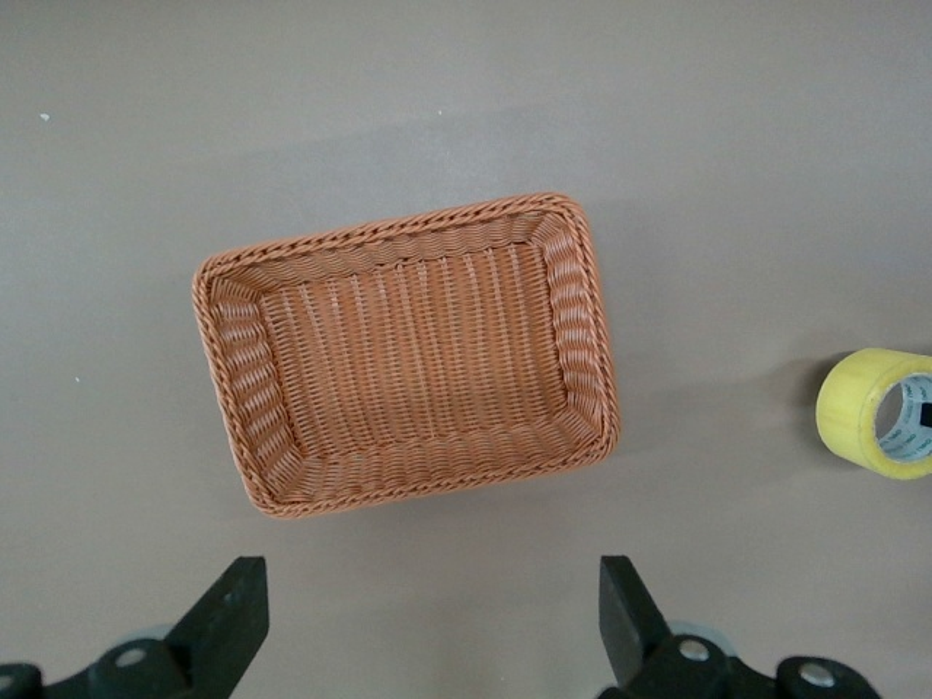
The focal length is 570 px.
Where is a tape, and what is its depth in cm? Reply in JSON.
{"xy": [865, 377], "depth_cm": 50.1}
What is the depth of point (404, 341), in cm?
53.9
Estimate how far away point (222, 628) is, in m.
0.12
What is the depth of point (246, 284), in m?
0.50
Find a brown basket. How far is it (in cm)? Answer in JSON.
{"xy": [415, 356], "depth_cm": 54.1}
